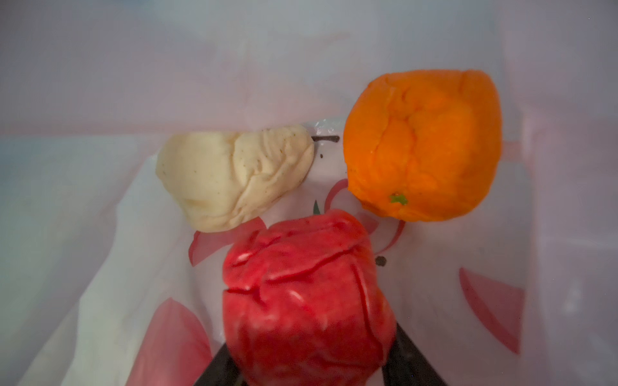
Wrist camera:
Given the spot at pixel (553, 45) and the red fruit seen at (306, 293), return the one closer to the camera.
red fruit seen at (306, 293)
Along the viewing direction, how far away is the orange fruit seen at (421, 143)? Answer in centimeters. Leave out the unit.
8.3
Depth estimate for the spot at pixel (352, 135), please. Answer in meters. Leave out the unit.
0.098
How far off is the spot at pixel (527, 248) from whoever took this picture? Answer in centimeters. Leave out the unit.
10.9
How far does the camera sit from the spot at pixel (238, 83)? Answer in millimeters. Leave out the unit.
208
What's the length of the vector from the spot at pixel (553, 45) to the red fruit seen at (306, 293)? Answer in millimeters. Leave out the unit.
209
